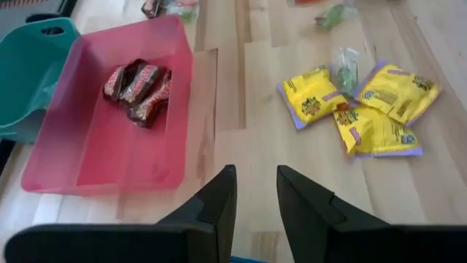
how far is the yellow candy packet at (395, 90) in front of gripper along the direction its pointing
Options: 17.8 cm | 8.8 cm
17.8 cm
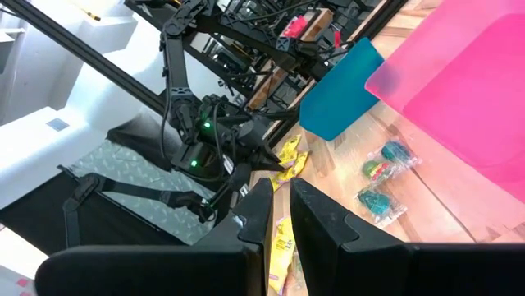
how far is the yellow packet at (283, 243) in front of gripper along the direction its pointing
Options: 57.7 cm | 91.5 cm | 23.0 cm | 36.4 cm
23.0 cm
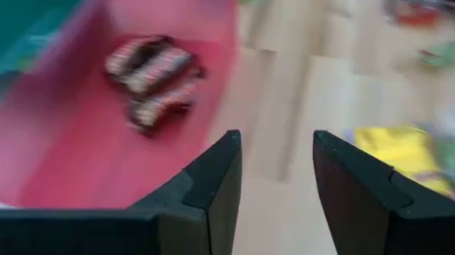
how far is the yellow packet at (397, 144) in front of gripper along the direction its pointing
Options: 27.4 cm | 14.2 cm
14.2 cm
